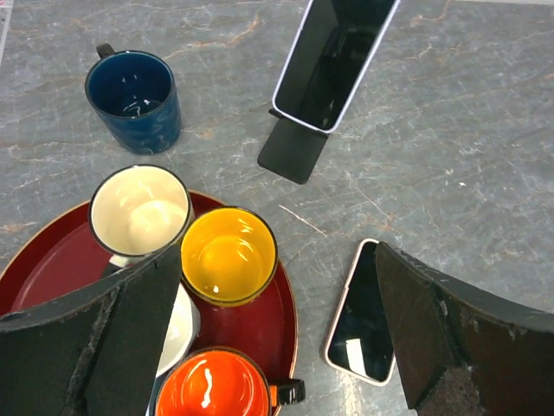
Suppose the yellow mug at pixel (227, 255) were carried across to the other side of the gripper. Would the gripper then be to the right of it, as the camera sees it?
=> No.
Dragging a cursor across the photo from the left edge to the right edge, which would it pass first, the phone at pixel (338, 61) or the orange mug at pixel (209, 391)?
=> The orange mug.
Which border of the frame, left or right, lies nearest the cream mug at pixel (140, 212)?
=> Left.
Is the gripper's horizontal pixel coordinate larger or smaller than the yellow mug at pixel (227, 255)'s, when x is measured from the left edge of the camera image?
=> Larger.
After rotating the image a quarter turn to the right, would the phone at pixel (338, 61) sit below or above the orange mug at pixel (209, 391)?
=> Below.
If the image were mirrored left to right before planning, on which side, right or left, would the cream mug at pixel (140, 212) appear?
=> Right.
